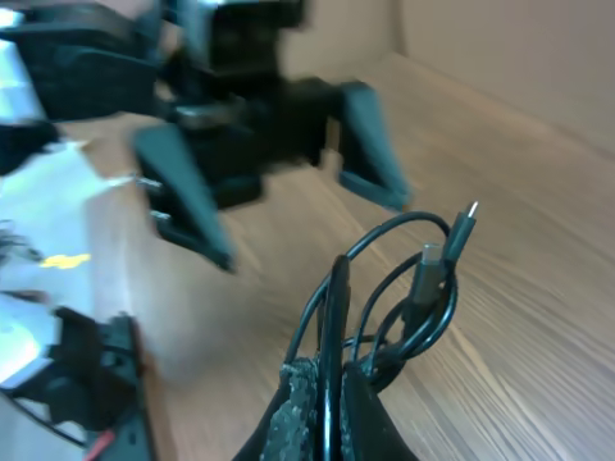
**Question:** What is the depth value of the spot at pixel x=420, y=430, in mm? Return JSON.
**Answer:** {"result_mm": 418}

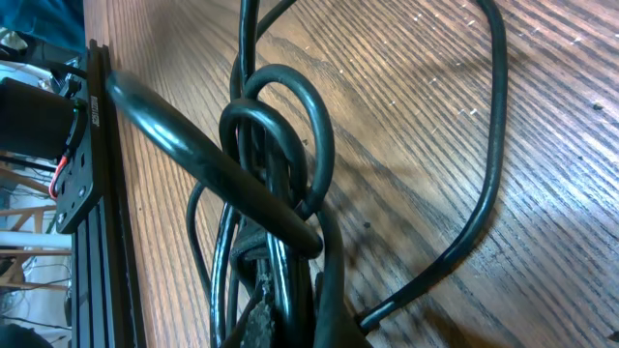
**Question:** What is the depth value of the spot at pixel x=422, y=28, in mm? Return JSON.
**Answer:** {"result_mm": 140}

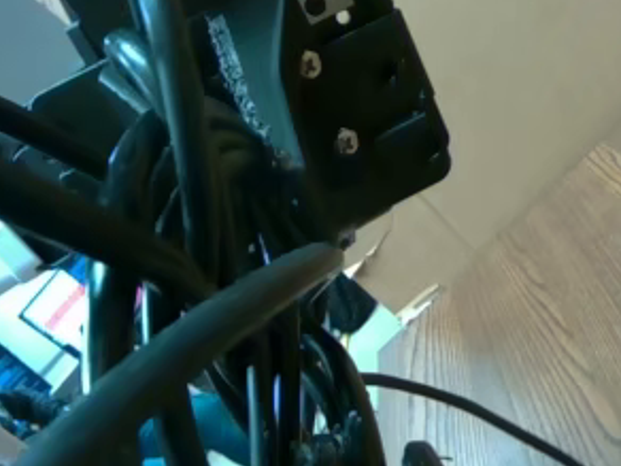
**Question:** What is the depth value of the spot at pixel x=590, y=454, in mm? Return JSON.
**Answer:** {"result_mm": 509}

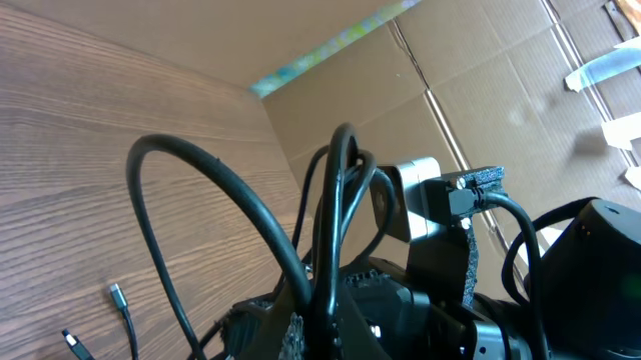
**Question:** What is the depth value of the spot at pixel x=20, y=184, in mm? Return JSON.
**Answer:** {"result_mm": 340}

